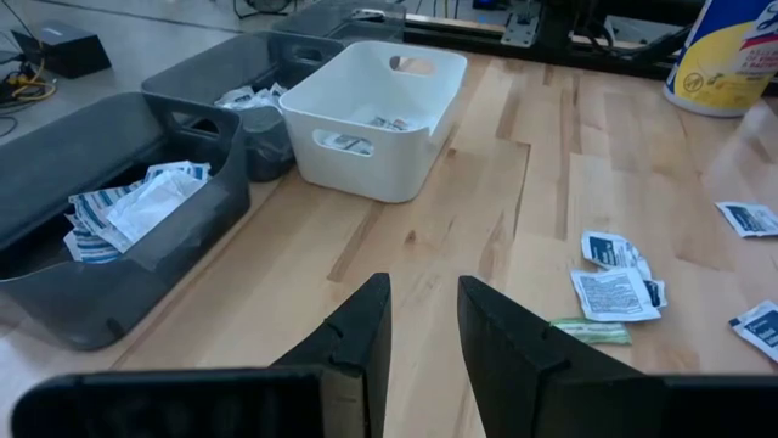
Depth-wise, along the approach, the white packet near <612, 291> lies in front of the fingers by 6.5 inches.
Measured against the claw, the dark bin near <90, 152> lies left.
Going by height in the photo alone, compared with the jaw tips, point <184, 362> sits lower.
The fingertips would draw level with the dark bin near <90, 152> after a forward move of 9.3 inches.
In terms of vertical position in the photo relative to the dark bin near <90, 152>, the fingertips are further down.
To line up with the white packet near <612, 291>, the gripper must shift right.
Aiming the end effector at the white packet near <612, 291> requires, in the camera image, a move down.
